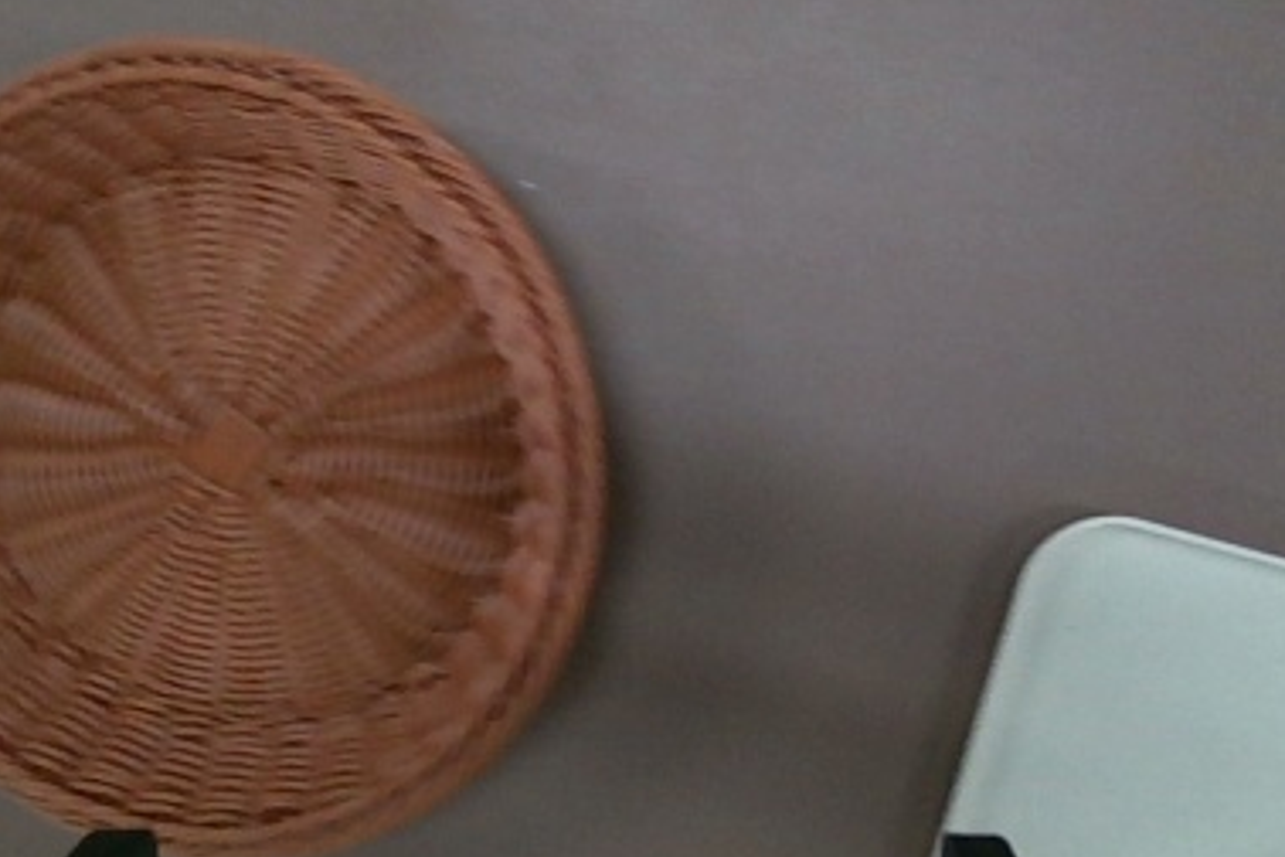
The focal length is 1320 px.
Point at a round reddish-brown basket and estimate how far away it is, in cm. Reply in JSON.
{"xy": [215, 440], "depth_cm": 50.3}
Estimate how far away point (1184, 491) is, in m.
0.482
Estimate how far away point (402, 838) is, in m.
0.531
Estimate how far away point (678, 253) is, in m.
0.490
